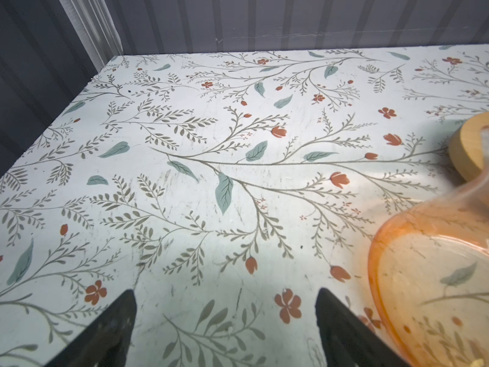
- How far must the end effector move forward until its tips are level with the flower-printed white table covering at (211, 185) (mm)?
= 103
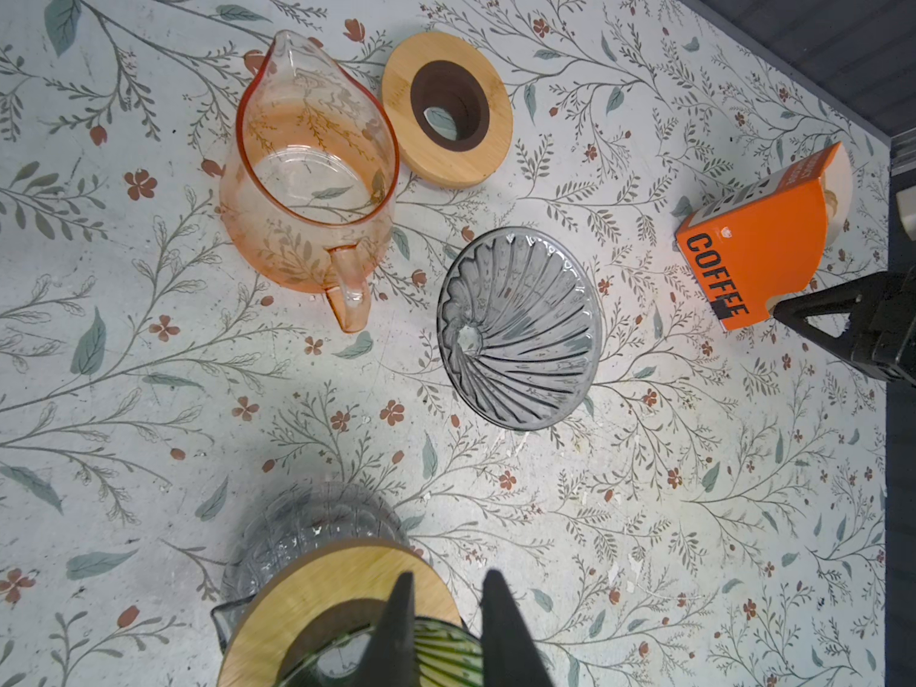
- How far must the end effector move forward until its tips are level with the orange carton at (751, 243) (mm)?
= 295
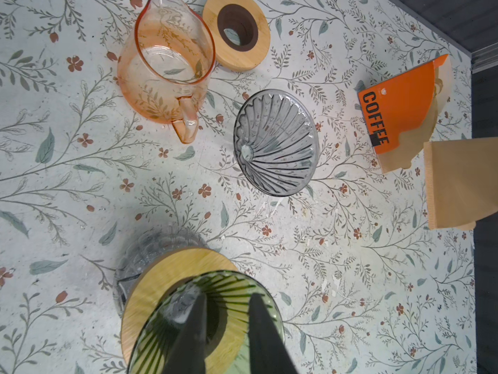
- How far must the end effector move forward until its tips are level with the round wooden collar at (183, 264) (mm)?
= 75
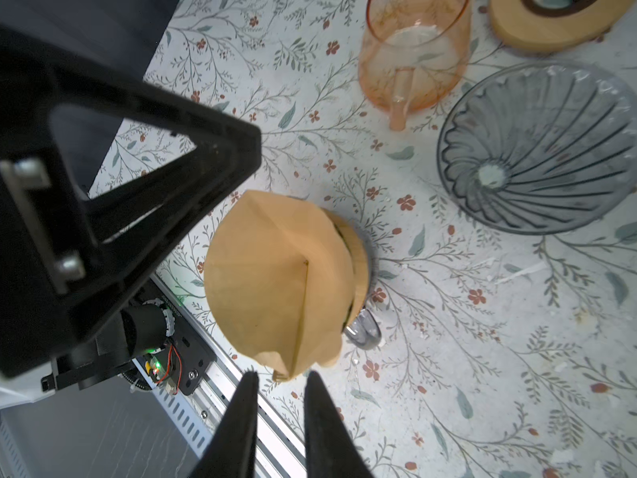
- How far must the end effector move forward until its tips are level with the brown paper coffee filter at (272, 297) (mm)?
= 84
